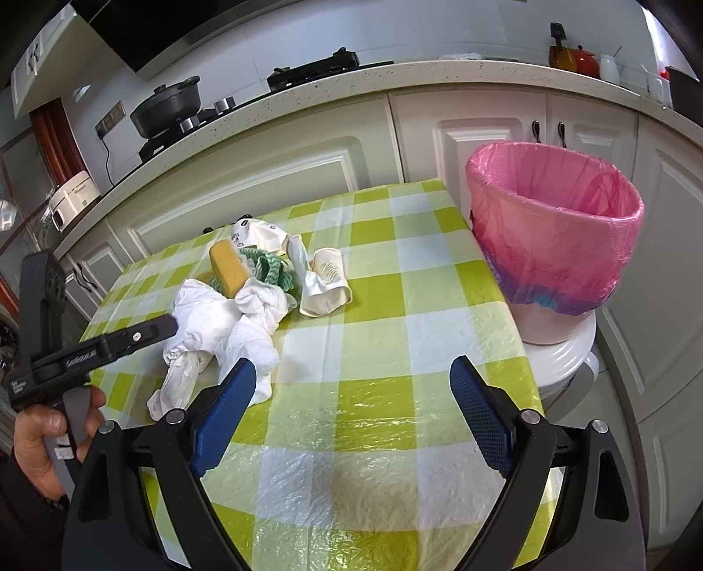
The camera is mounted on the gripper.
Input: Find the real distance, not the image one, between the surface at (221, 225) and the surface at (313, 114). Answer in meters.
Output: 0.303
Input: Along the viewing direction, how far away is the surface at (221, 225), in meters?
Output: 0.520
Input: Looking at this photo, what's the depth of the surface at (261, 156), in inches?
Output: 16.4
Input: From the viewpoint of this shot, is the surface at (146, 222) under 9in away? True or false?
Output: False.
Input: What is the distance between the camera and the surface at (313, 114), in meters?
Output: 0.364
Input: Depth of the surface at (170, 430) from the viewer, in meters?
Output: 0.061
